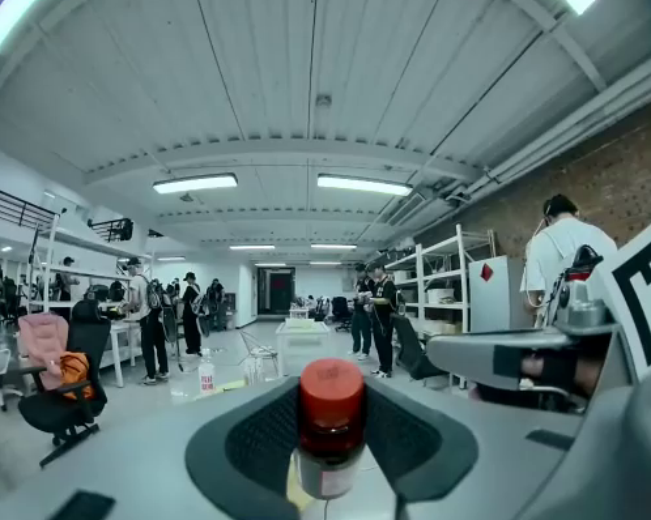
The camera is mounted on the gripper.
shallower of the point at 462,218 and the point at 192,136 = point at 192,136
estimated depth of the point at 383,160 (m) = 2.2
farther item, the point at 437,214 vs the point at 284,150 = point at 437,214
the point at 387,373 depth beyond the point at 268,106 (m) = 0.8
